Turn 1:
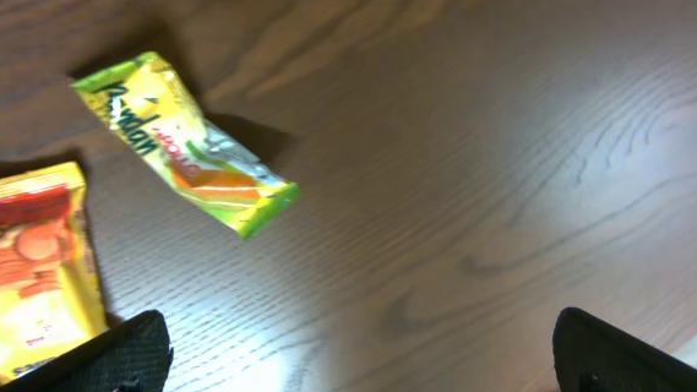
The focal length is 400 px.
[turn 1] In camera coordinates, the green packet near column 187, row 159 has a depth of 21.9 centimetres.
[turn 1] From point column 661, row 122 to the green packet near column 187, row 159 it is 41.2 centimetres.
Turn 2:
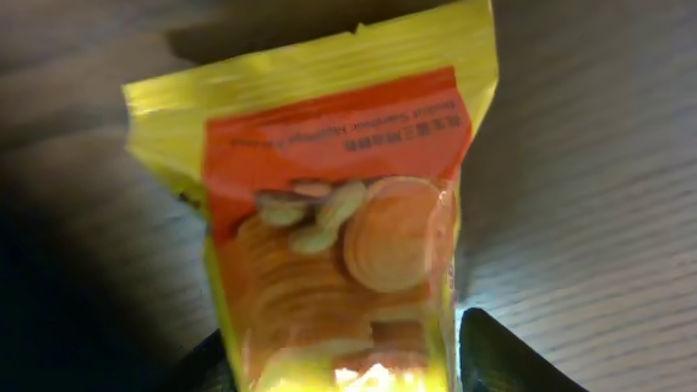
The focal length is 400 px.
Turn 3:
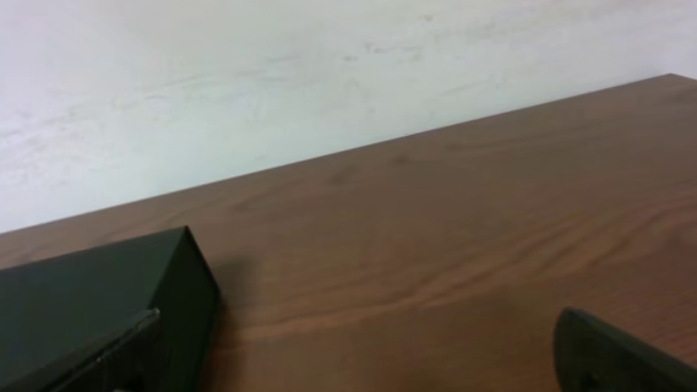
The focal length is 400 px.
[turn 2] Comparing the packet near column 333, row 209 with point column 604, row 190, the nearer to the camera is the packet near column 333, row 209.
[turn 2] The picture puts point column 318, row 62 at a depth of 6.2 centimetres.
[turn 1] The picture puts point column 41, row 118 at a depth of 21.2 centimetres.
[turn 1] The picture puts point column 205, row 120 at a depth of 22.8 centimetres.
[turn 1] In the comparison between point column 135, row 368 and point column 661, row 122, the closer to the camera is point column 135, row 368.
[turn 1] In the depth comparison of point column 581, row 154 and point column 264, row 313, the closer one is point column 264, row 313.
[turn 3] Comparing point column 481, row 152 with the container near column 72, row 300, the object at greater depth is point column 481, row 152.
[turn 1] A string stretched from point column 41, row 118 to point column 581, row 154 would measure 38.8 centimetres.
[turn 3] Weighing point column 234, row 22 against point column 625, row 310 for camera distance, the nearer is point column 625, row 310.
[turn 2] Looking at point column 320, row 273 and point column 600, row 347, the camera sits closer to point column 320, row 273.
